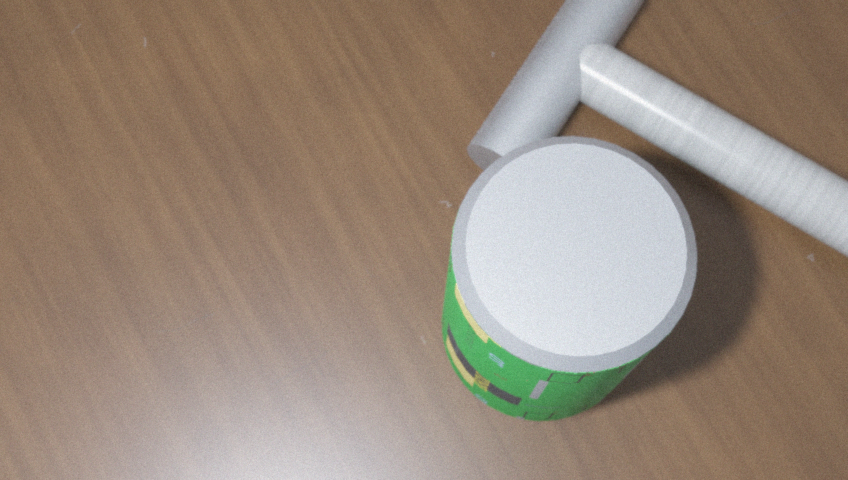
Q1. Estimate, in the real 3D scene, the distance from the spot at 566,122 to the can at 563,275.
A1. Roughly 14.6 cm.

Q2. How far do you reckon the spot at 550,394 is from the spot at 666,368?
A2. Roughly 8.6 cm.

Q3. What is the depth separation between the can at 563,275 and the spot at 566,122, the farther of the two?
A3. Roughly 13.3 cm.

